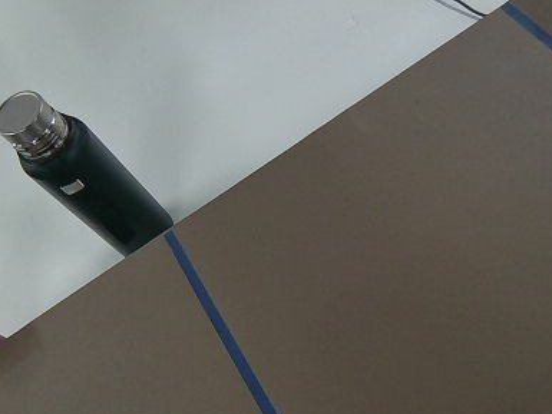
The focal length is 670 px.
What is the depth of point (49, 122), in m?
0.594
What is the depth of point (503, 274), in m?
0.539
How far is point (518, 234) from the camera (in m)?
0.551
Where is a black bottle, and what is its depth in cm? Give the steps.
Location: (92, 188)
Edge pixels: (55, 196), (106, 146)
Size in the image = √((106 - 55)² + (196 - 146)²) = 71 px
Real size ≈ 6.8 cm
Distance = focal length × real size / size in the image = 670 × 6.8 / 71 = 64.2 cm
